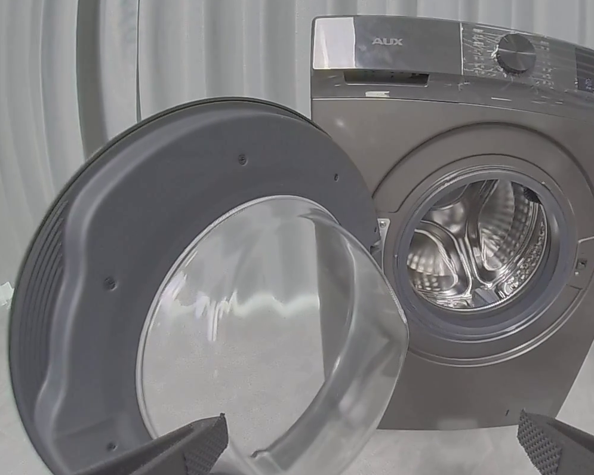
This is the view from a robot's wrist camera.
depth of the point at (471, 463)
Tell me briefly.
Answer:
Depth: 50.8 centimeters.
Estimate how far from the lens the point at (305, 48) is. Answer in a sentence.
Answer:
I'd say 89.6 centimeters.
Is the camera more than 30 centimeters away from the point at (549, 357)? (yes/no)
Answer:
Yes.
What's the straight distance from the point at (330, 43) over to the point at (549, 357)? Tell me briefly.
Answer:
Roughly 70.9 centimeters in a straight line.
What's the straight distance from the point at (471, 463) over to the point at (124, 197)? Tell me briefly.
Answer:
~78.1 centimeters
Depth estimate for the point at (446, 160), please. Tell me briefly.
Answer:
Estimated at 42.9 centimeters.
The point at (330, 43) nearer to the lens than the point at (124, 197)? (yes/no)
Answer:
No.
